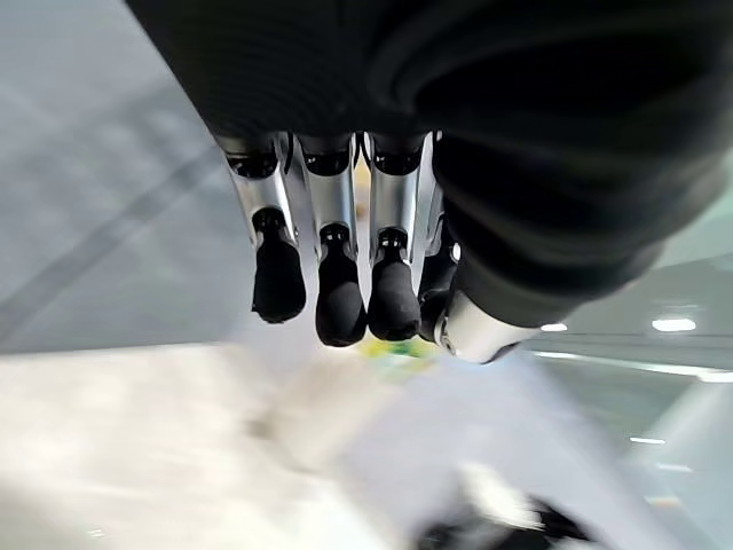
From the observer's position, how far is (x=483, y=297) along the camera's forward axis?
0.296 ft

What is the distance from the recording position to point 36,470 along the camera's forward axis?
155 mm

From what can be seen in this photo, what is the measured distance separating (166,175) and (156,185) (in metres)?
0.018

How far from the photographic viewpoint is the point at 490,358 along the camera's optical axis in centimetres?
12.2

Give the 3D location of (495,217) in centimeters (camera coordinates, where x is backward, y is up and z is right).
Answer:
(-6.5, 1.4, 2.2)

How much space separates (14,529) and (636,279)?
0.717 ft

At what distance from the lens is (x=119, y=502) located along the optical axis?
0.175m

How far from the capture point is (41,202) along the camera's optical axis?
0.429m

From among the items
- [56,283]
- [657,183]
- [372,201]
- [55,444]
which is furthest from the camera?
[56,283]

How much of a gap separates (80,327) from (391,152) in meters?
0.477

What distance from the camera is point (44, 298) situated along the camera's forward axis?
16.50 inches

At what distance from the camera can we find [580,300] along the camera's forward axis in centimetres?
7.1

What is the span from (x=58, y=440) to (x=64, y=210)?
0.385 meters

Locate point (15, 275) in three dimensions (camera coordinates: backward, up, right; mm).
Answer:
(-415, 23, -419)

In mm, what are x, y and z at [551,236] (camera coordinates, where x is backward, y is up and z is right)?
(-60, 10, 30)

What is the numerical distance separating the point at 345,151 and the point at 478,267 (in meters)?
0.073

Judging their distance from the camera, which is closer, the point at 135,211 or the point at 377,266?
the point at 377,266

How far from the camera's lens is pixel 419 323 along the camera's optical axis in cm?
13.2

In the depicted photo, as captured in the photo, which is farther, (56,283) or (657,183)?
(56,283)

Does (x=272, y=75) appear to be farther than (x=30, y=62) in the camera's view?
No

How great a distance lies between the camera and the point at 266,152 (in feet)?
0.362

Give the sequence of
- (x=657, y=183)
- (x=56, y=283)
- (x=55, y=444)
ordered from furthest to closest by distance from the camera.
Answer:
(x=56, y=283)
(x=55, y=444)
(x=657, y=183)

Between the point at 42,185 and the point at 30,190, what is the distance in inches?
0.60
